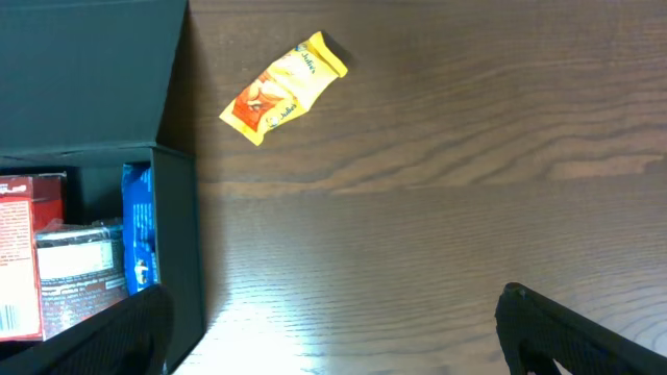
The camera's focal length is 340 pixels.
At its longest, the small yellow packet measures roughly 11.5 centimetres.
Relative to the camera, the dark box sits at a depth of 31.4 centimetres.
Measured across, the small yellow packet comes to 5.5 centimetres.
